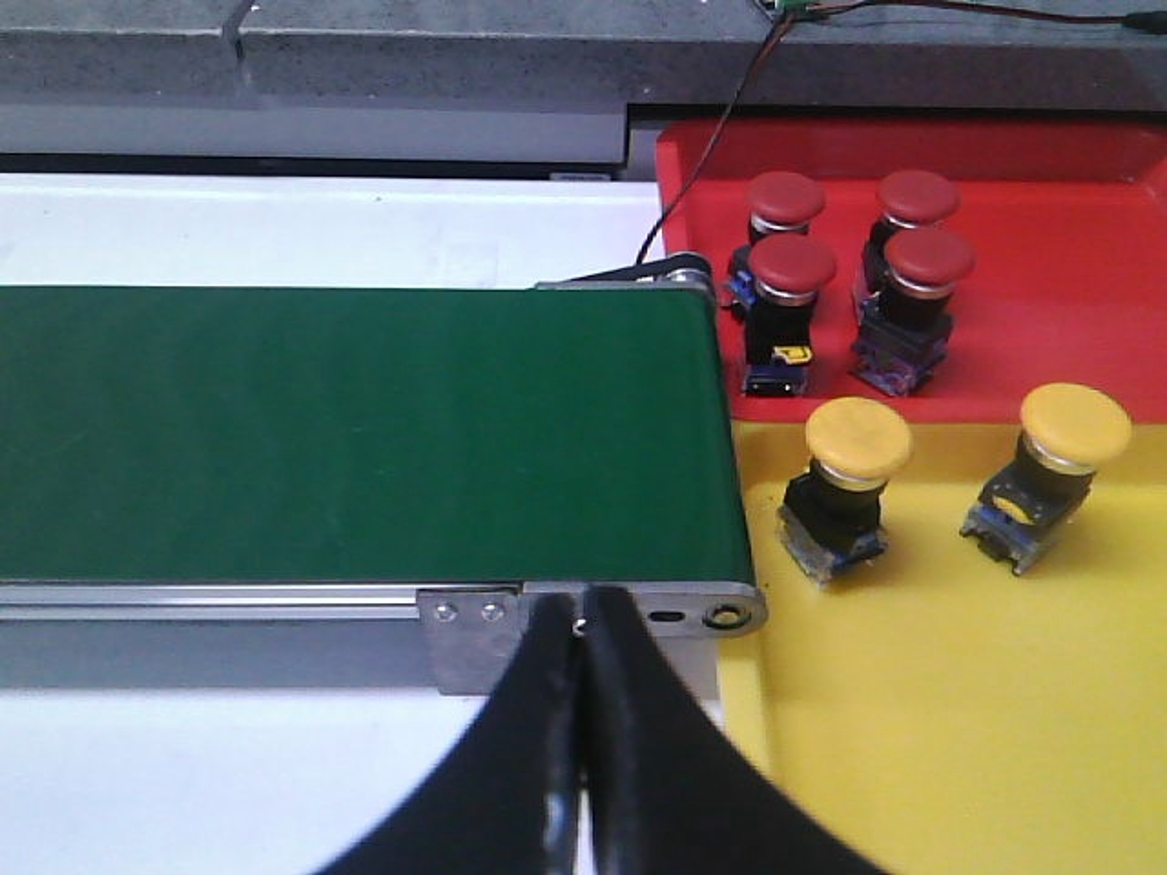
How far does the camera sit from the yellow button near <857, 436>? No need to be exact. 32 cm
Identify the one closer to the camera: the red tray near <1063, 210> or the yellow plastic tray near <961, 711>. The yellow plastic tray
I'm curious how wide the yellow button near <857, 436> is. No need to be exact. 4 cm
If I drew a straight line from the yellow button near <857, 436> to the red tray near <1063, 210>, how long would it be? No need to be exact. 33 cm
